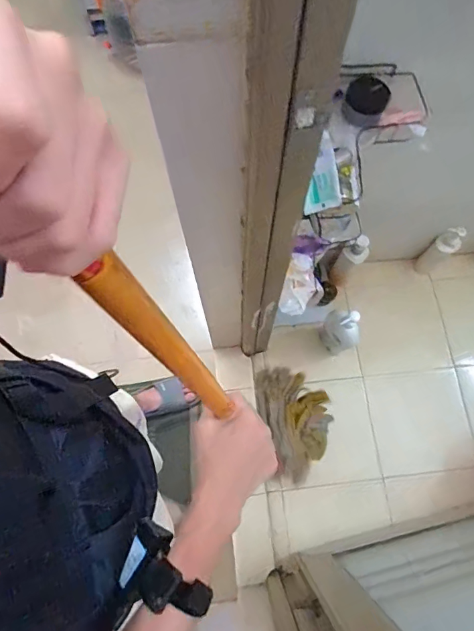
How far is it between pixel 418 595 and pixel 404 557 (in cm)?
18.6

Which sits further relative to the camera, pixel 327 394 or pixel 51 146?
pixel 327 394

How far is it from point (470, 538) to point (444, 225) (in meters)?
0.857

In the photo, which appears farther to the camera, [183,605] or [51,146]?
[183,605]

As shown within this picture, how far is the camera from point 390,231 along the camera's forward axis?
4.267 feet

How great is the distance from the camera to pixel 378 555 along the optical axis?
0.999m

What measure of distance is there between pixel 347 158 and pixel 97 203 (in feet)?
1.860

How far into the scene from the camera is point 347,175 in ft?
2.087

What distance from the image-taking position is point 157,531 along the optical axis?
426 mm

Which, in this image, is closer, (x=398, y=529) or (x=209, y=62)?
(x=209, y=62)

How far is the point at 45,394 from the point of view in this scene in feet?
1.415

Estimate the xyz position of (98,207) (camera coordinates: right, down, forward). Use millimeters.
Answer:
(-55, -43, 168)

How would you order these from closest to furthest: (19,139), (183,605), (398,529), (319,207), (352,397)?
(19,139)
(183,605)
(319,207)
(398,529)
(352,397)

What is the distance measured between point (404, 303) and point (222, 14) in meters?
1.199

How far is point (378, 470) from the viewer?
125.3cm

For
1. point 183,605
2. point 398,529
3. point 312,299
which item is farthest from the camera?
point 398,529

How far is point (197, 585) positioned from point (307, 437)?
934mm

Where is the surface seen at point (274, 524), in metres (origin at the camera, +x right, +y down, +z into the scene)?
(0.106, 0.581, 1.170)

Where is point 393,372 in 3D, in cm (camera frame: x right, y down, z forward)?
(49.5, 18.0, 133.0)

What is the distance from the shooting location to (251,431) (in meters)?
0.470

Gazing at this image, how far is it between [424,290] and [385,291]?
0.408 ft

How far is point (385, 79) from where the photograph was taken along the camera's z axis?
683mm

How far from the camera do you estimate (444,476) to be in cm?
124.1
